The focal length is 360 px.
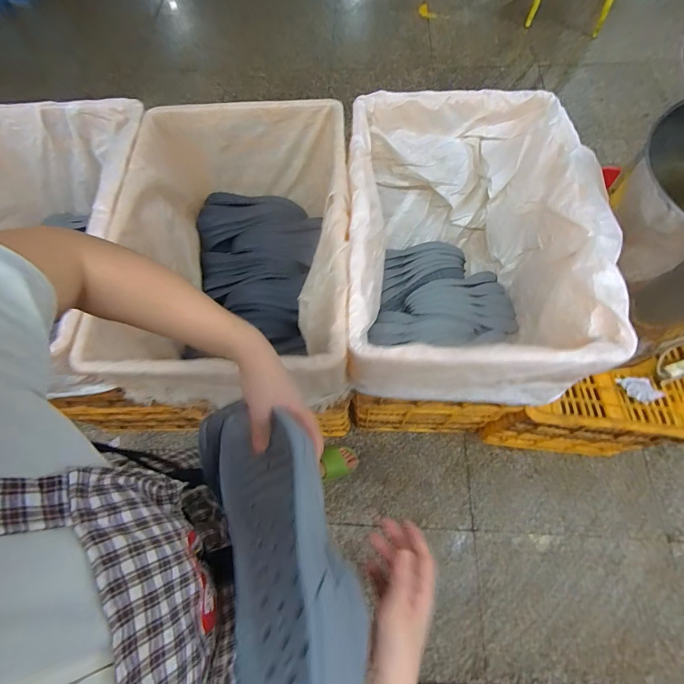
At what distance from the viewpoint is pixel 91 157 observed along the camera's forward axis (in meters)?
0.98

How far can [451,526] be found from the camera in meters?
1.20

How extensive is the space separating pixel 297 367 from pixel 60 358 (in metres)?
0.43

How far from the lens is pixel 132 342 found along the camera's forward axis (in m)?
0.76

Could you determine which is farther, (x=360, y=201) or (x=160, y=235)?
(x=160, y=235)

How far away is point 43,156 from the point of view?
3.207 feet

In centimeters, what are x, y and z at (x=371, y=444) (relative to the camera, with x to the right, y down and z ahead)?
(10.7, 37.2, 130.3)

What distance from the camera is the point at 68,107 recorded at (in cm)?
90.3

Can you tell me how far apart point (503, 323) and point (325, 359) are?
1.955 feet

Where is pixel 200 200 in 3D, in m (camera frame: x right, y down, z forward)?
(-0.427, -0.427, 1.080)

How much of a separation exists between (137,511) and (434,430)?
1151mm

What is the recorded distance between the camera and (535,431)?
107.8 cm

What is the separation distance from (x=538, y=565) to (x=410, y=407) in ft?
2.32

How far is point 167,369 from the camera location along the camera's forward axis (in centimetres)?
59.7

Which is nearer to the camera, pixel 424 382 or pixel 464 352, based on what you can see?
pixel 464 352

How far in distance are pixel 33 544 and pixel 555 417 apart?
1.04 meters

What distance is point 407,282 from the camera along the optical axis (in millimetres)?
1007

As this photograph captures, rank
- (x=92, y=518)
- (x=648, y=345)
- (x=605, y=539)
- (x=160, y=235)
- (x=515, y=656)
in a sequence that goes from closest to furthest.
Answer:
(x=92, y=518) → (x=160, y=235) → (x=648, y=345) → (x=515, y=656) → (x=605, y=539)

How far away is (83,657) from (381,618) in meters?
0.25

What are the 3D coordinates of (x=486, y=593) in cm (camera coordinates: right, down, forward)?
(45.3, 79.0, 112.8)

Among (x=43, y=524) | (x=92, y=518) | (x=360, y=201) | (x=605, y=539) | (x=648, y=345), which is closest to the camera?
(x=43, y=524)

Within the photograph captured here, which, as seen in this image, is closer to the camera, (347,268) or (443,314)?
(347,268)

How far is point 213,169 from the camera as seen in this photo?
1007 mm
